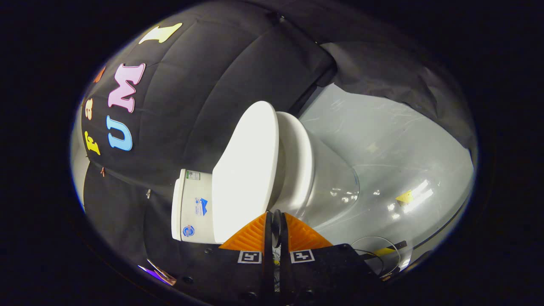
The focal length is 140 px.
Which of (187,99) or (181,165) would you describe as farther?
(181,165)

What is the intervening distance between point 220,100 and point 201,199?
60.8cm

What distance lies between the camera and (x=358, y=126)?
698 mm

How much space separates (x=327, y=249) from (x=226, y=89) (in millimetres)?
817

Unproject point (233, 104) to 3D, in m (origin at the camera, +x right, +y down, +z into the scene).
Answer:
(-0.252, -0.349, 0.736)

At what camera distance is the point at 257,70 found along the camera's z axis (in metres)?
0.610

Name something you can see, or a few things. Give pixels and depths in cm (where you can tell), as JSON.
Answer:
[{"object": "glossy grey floor", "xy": [395, 148]}, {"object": "bowl", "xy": [335, 187]}, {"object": "seat ring", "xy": [299, 161]}, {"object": "white toilet lid", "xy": [246, 169]}, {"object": "thin cable", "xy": [376, 242]}, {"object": "tank", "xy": [191, 208], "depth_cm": 42.3}]

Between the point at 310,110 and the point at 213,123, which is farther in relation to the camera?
the point at 310,110

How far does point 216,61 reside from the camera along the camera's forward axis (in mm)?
475

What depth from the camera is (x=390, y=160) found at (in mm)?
500

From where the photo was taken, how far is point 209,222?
16.52 inches

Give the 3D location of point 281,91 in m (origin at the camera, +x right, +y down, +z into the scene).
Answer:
(0.036, -0.471, 0.786)

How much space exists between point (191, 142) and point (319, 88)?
3.621 ft

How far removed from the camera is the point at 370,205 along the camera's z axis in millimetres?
490

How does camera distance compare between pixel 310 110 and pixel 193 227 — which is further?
pixel 310 110

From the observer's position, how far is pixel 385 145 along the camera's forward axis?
543mm

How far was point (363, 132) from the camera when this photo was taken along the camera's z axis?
0.663m

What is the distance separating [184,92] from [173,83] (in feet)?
0.339
